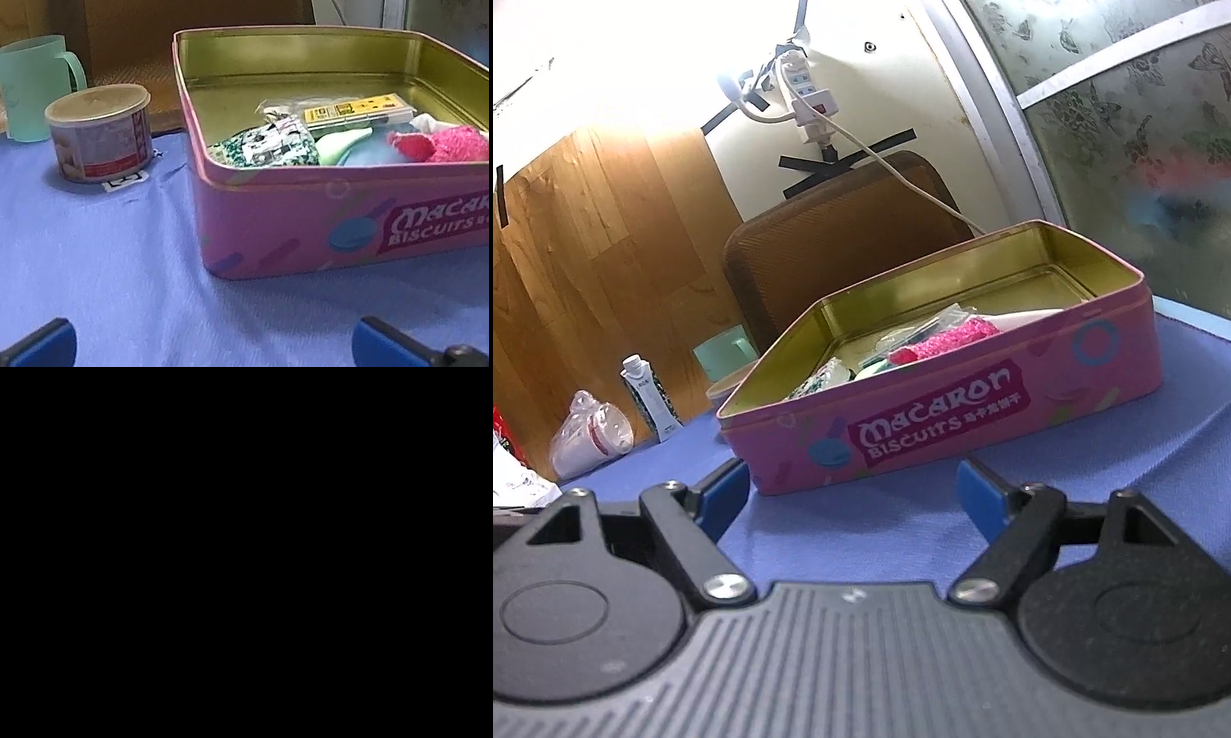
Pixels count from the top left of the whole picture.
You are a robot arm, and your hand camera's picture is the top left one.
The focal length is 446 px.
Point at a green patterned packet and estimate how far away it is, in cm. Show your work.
Pixel: (263, 147)
Endpoints: (218, 142), (314, 138)
Apparent size = sqrt((314 - 218)**2 + (142 - 138)**2) = 96 px
Real size ~ 6.3 cm
Depth = focal length * real size / apparent size = 446 * 6.3 / 96 = 29.3 cm
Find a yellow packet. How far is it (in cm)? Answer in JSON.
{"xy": [358, 108], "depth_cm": 32.0}
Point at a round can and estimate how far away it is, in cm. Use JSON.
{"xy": [100, 132], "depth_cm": 30.6}
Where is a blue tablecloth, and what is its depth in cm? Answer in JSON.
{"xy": [32, 263], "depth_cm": 25.2}
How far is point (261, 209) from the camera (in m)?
0.212
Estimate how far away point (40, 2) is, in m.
0.443
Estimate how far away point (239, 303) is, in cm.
22.5
